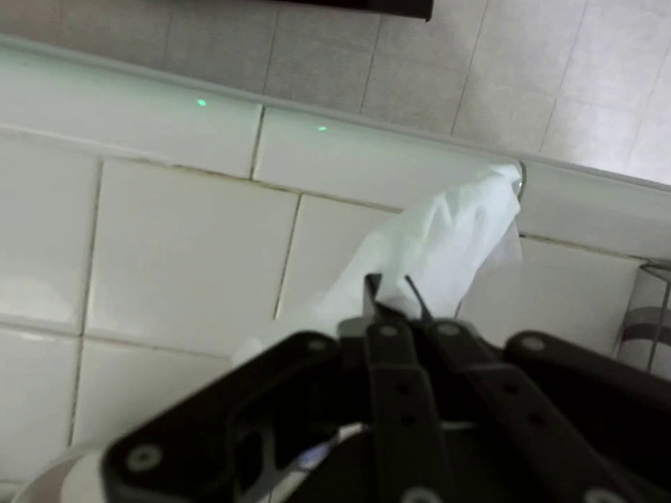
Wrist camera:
How much more remote from the camera is the spot at (x=185, y=42) than the spot at (x=300, y=155) in mm? Number only. 864
How much more remote from the camera is the spot at (x=377, y=214) than the spot at (x=272, y=461) in mm? Number only. 196
How much more remote from the camera is the spot at (x=377, y=43) than the spot at (x=3, y=189) in mm? Number only. 943
From the camera, how far is the spot at (x=246, y=225) in mm? Number only. 296
